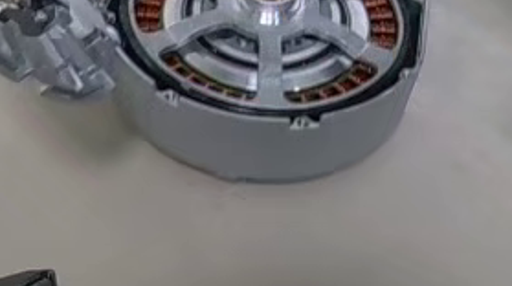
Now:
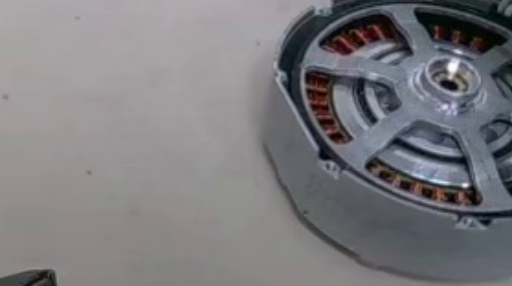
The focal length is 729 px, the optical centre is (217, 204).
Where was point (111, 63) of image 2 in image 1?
hidden
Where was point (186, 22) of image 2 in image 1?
out of view
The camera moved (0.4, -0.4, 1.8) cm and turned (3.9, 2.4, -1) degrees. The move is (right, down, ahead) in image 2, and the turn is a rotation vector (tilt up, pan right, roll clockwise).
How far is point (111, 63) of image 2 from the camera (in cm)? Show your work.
Match in image 1: hidden, so can't triangulate
Estimated depth ≈ 21.4 cm
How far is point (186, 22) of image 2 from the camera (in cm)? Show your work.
Match in image 1: out of view, so can't triangulate
Estimated depth ≈ 23.0 cm
